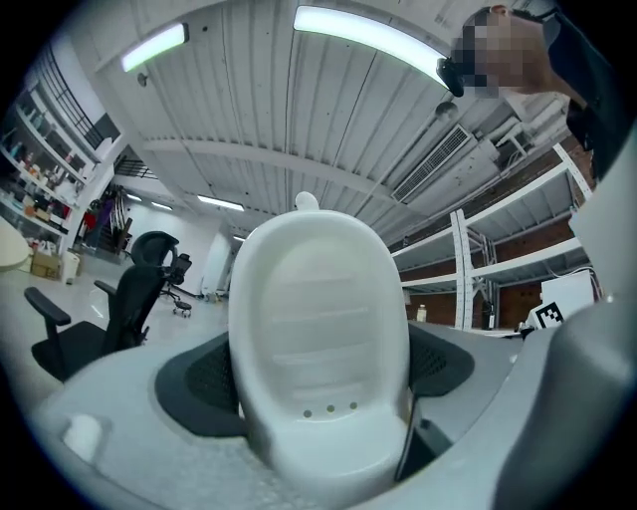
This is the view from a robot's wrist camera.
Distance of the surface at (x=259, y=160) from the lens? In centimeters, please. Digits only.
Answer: 179.4
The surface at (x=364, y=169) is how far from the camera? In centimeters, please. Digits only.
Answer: 181.9
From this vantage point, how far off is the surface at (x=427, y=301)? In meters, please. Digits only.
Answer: 1.685
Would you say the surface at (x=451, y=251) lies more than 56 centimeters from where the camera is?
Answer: Yep.
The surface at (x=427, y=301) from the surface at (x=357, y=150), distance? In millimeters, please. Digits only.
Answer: 2113
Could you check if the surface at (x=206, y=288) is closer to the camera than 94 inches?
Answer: Nope.
